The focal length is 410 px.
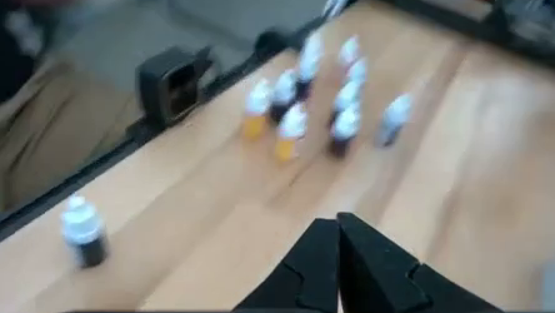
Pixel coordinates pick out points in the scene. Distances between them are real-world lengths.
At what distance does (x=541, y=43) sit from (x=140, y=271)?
60.2cm

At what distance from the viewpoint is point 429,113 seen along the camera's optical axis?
0.419m

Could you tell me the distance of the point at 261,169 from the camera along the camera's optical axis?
12.58 inches

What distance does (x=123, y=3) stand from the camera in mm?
2238

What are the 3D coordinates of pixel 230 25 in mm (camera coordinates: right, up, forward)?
(-254, 716, 2237)

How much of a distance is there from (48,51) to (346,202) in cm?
59.0

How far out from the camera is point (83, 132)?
60.6 cm

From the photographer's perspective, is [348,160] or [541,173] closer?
[348,160]

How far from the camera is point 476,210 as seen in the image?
322 mm

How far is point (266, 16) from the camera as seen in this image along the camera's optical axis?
239.4cm

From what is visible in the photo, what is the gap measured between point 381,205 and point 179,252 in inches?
6.06

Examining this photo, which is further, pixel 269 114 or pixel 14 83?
pixel 14 83

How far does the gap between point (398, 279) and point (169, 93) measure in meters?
0.276

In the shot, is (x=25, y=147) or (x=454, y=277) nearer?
(x=454, y=277)

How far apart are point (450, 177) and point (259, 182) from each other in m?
0.170

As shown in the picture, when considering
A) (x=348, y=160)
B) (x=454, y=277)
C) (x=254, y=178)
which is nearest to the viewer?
(x=454, y=277)

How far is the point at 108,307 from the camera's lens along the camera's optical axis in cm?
22.3

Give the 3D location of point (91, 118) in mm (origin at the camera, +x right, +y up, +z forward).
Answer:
(-278, 57, 621)

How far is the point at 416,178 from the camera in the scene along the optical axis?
1.116 ft

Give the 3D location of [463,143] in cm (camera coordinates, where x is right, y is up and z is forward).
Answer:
(18.2, 1.3, 38.8)

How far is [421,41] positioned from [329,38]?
0.140m

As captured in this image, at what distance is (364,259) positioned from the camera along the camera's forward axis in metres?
0.077

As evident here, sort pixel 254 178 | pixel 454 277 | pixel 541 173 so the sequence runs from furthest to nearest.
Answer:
pixel 541 173
pixel 254 178
pixel 454 277
